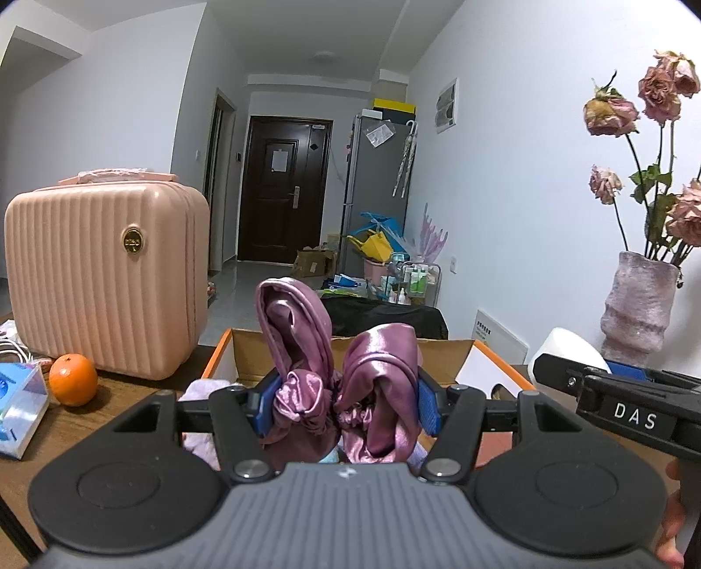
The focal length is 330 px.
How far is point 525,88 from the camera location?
99.7 centimetres

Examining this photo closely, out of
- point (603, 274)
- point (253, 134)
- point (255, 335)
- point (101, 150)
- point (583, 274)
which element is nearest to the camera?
point (255, 335)

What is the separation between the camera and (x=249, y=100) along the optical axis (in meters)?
3.842

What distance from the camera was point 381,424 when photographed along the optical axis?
11.9cm

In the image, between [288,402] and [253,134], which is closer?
[288,402]

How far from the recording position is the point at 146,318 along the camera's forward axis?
11.90 inches

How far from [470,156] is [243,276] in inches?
115.27

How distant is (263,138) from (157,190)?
4429 mm

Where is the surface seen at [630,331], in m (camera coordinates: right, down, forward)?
(0.439, 0.059, 0.369)

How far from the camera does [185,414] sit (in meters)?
0.090

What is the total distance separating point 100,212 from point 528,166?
129.2 centimetres

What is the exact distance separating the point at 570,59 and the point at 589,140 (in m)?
0.330

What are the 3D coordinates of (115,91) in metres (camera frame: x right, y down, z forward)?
(-1.964, -1.697, 1.825)

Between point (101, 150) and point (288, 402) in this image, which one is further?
point (101, 150)

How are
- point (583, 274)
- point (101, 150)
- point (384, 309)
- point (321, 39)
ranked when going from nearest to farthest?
point (583, 274) → point (384, 309) → point (101, 150) → point (321, 39)

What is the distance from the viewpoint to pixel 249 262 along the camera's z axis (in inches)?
174.49

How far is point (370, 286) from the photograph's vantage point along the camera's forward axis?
2.633 metres

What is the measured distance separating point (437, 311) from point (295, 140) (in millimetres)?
3878

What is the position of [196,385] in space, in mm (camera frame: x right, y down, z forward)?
(-96, 58, 185)

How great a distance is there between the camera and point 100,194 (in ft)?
0.850

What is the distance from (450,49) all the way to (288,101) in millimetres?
2812

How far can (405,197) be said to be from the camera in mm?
2789

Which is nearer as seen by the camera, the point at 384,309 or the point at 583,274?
the point at 583,274
